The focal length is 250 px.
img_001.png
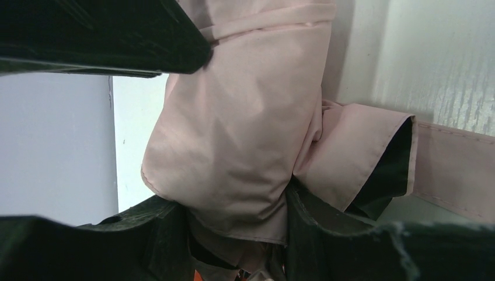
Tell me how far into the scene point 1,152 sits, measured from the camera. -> Roughly 0.432 m.
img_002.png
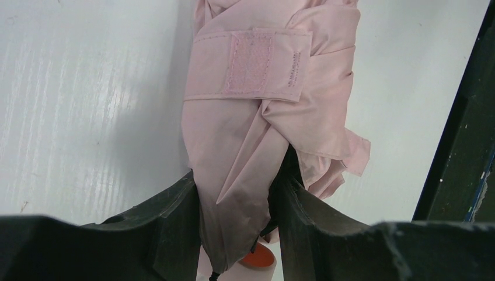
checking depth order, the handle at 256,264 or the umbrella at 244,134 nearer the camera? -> The umbrella.
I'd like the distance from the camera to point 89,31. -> Roughly 0.130 m.
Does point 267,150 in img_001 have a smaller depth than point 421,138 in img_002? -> Yes.
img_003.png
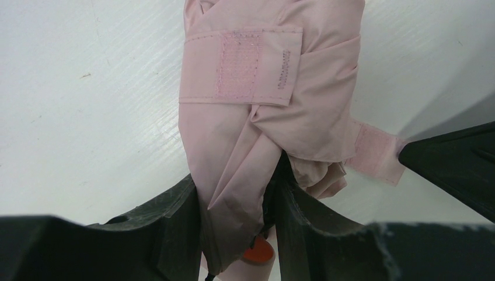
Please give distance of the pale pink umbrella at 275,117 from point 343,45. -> Roughly 0.038 m.
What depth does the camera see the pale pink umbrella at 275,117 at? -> Roughly 0.097 m.
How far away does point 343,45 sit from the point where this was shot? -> Roughly 0.096 m.
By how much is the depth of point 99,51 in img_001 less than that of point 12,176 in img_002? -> 0.056 m.
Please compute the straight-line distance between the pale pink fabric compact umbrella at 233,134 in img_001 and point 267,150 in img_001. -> Roughly 0.015 m.
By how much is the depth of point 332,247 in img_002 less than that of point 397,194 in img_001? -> 0.054 m.
